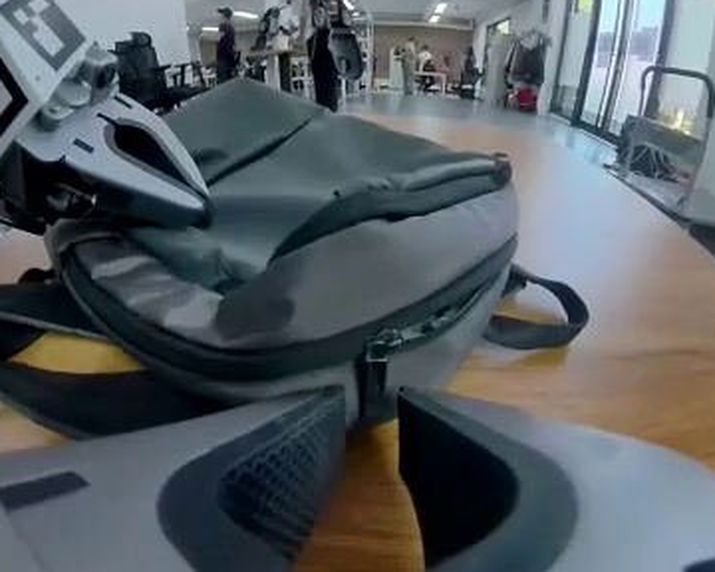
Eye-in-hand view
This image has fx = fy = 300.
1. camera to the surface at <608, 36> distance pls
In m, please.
about 2.427m
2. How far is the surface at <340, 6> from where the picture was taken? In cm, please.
about 179.6cm
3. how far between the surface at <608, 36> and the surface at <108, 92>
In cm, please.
about 527.1cm
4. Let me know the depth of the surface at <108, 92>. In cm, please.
about 15.5cm
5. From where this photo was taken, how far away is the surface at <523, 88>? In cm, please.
about 424.9cm
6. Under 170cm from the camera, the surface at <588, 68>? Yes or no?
no
